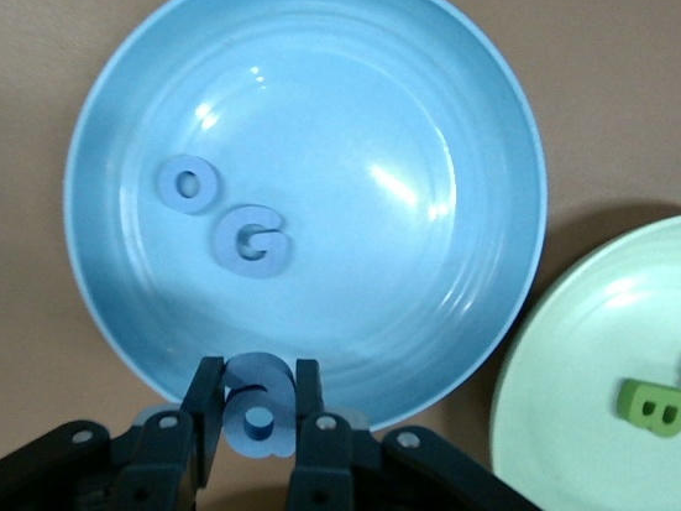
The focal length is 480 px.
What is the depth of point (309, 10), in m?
0.193
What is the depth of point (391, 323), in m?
0.214
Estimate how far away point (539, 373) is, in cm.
21.1
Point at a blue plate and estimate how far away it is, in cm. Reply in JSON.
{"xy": [305, 176], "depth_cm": 20.7}
